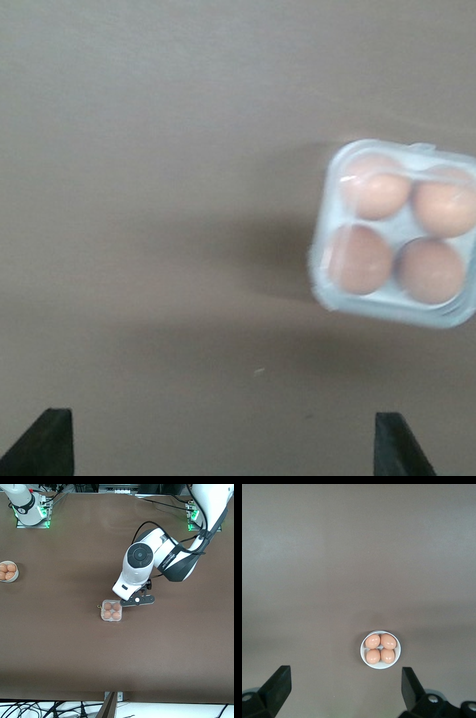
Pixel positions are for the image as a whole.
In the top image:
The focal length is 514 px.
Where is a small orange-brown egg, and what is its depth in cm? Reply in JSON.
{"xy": [432, 271], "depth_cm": 30.3}
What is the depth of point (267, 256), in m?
0.352
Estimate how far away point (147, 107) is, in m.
0.330
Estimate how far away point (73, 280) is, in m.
0.356
